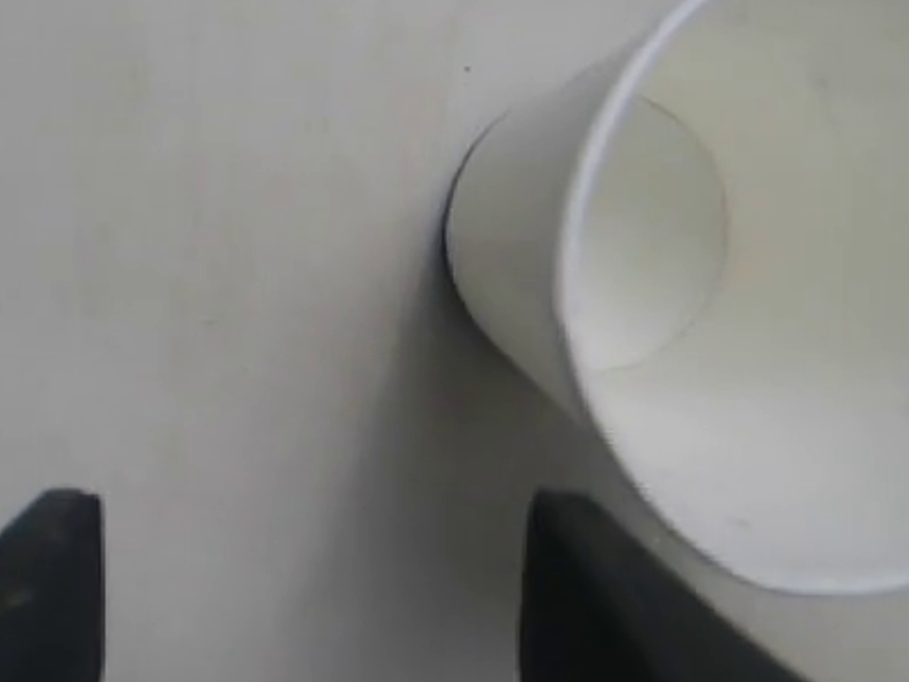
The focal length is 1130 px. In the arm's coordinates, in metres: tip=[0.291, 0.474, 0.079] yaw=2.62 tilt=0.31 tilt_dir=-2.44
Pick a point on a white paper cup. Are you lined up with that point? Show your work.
White paper cup: at (765, 248)
Spot straight below the gripper: (264, 411)
Gap right in the image ≈ 0.088 m
Gap up in the image ≈ 0.032 m
Image right, in the arm's axes = (cos(yaw), sin(yaw)) = (cos(2.62), sin(2.62)) = (-0.867, 0.498)
Image up, in the arm's axes = (-sin(yaw), cos(yaw)) = (-0.498, -0.867)
Move = gap right × image right + gap up × image up = 0.088 × (-0.867, 0.498) + 0.032 × (-0.498, -0.867) = (-0.092, 0.016) m
Target = tip + move = (0.291, 0.474) + (-0.092, 0.016) = (0.199, 0.490) m
Distance to move = √((-0.092)² + 0.016²) = 0.093 m
Lined up (within 0.02 m)? 0.093 ≥ 0.02, so no
